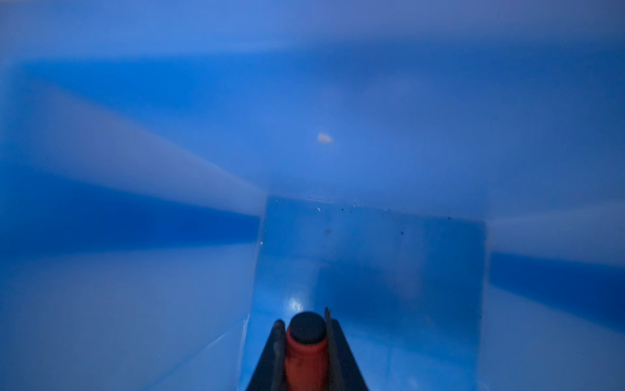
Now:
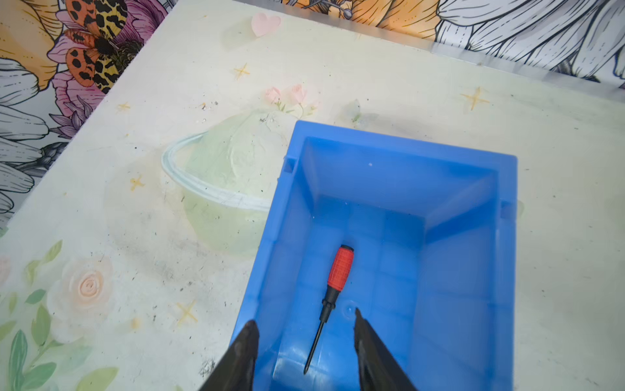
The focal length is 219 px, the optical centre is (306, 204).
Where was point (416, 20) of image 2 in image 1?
out of view
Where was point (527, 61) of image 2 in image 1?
out of view
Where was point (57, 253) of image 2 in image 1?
out of view
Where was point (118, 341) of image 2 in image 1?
out of view
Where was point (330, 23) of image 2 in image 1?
out of view
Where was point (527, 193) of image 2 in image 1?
out of view
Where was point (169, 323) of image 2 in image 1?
out of view
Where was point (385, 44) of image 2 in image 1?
out of view
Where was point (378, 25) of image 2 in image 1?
out of view
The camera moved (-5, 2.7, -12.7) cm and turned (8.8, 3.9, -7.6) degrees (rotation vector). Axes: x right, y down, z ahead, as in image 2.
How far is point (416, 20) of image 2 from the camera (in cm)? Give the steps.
In image 1: out of view, so can't triangulate
Depth: about 32.3 cm
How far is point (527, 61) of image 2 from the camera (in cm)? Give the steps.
In image 1: out of view, so can't triangulate
Depth: about 30.1 cm
